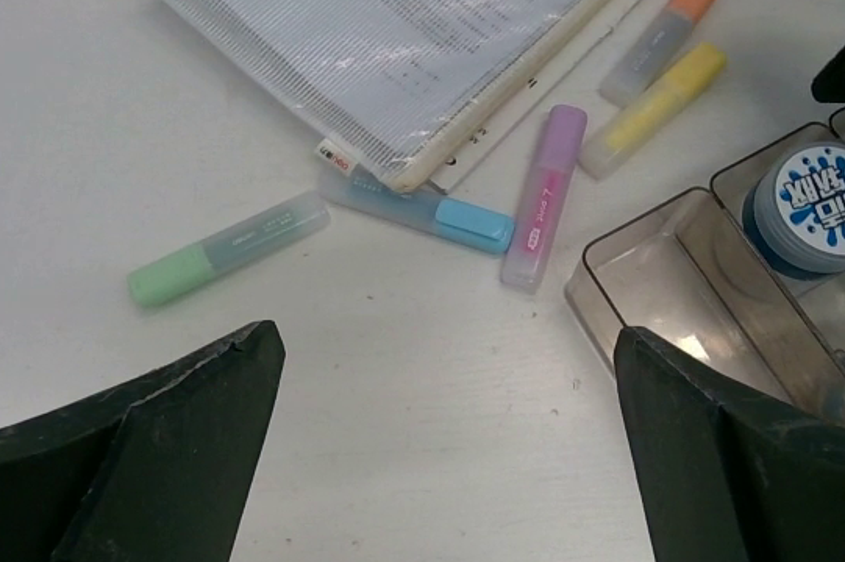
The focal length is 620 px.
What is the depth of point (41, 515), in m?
0.069
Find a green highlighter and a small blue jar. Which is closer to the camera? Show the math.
Green highlighter: at (286, 224), depth ≈ 36.2 cm
Small blue jar: at (825, 213), depth ≈ 29.4 cm
Compare the depths: 29.4 < 36.2
Closer to the camera: small blue jar
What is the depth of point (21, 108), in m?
0.396
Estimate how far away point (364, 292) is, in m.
0.356
